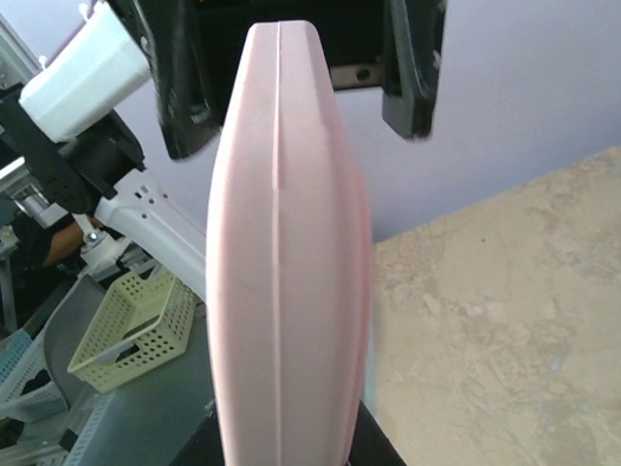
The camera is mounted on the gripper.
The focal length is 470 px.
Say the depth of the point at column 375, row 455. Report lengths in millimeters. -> about 61 millimeters
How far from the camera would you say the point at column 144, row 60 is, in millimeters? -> about 310 millimeters
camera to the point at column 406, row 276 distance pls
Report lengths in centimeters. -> about 66 centimeters
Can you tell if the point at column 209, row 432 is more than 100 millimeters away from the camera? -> no
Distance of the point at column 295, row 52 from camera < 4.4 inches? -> yes
